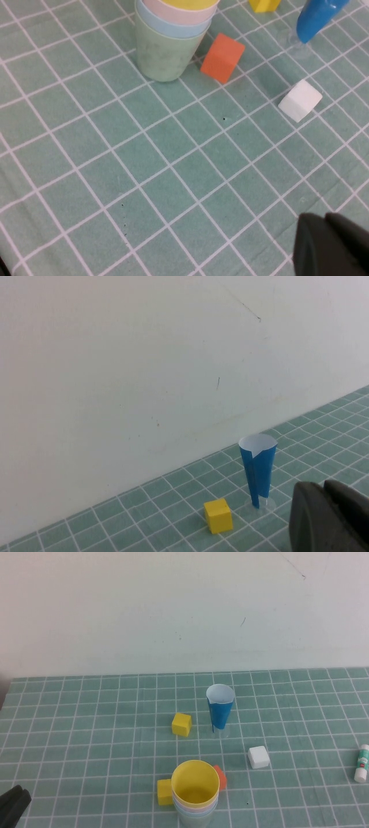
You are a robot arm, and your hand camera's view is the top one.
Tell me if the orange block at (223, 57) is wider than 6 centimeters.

No

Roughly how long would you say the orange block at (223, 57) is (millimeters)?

Approximately 50 millimeters

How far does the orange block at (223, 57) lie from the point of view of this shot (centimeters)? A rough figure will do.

Approximately 41 centimeters

